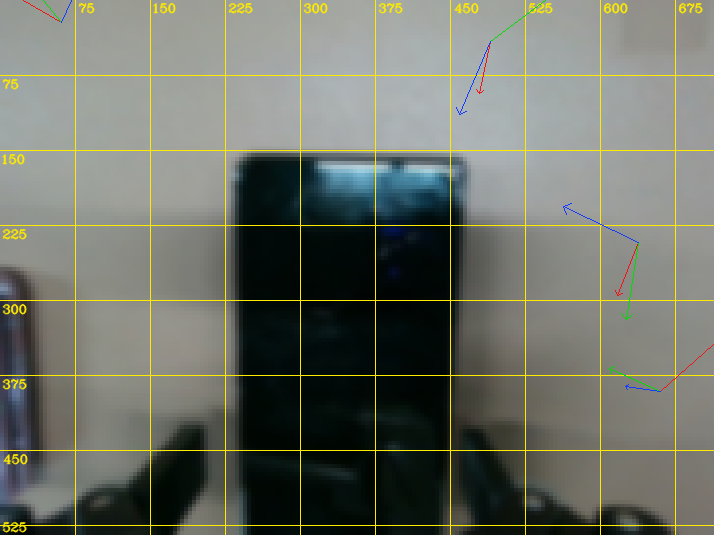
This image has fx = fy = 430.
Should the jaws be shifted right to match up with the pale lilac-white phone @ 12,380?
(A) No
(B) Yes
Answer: (A)
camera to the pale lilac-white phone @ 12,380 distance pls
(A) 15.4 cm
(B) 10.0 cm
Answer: (A)
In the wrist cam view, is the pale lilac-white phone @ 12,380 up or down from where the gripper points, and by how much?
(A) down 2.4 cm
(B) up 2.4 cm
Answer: (B)
